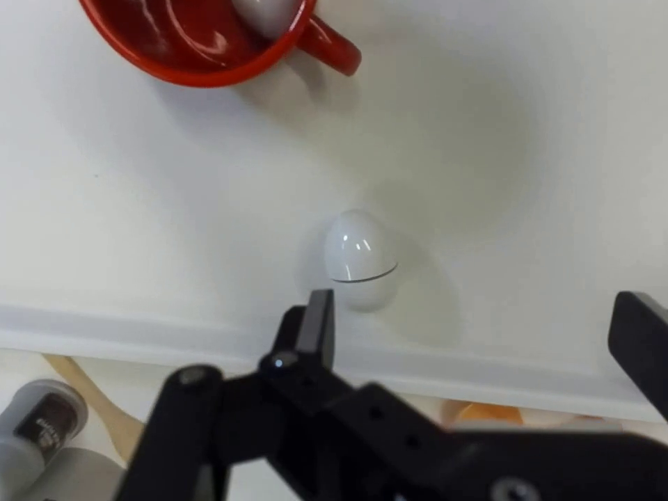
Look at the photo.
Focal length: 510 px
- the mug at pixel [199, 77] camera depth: 7.8 inches
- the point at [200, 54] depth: 9.8 inches
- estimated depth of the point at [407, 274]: 11.7 inches
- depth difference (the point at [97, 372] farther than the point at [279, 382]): 8.7 inches
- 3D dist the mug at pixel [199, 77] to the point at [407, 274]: 6.2 inches
